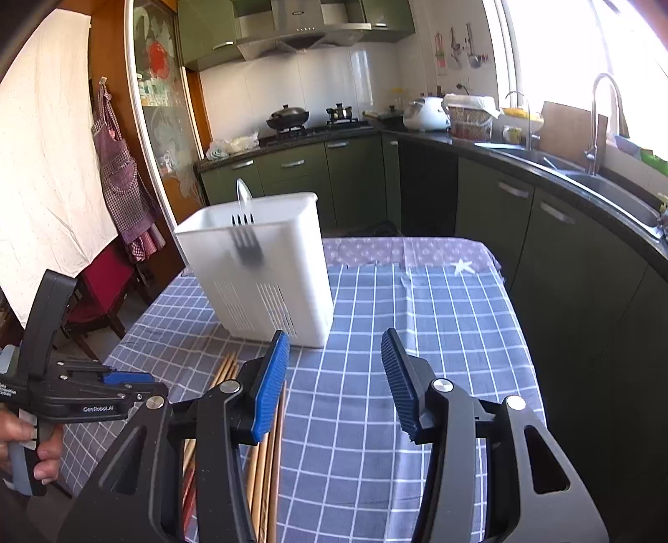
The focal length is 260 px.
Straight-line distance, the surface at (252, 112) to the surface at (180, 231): 208.7 centimetres.
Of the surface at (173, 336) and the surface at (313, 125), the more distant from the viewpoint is the surface at (313, 125).
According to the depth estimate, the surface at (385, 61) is 165.3 centimetres from the camera.
